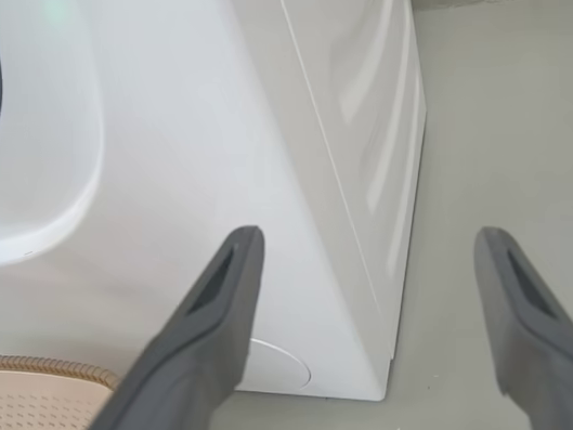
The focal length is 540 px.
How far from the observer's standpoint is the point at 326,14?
0.982ft

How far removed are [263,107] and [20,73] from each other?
0.449ft

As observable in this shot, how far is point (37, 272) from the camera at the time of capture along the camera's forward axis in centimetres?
40.7

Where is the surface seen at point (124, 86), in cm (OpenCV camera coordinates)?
(-7.3, -5.8, 24.5)

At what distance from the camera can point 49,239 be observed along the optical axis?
0.38m

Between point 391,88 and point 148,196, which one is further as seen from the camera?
point 391,88

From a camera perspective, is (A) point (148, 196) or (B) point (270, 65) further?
(A) point (148, 196)

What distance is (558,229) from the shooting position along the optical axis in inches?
20.32

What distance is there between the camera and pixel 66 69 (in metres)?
0.27

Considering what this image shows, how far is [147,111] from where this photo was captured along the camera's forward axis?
10.00 inches

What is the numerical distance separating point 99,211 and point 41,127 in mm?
57

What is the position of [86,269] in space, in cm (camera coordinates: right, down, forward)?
(-13.5, 3.6, 38.7)

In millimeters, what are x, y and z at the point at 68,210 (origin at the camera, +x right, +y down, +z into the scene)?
(-134, -4, 350)

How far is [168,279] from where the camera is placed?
370mm

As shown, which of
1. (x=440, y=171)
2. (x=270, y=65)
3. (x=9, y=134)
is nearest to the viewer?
(x=270, y=65)

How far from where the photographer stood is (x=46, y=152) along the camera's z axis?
0.33m

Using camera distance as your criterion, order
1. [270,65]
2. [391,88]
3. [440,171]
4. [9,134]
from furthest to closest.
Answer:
[440,171]
[391,88]
[9,134]
[270,65]

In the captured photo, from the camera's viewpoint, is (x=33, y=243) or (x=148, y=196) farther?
(x=33, y=243)

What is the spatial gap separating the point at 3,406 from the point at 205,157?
1.201 feet

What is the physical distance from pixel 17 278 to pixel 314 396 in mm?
259

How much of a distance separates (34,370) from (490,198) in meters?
0.46

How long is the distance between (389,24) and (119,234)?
0.29m

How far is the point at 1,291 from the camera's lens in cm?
44.8
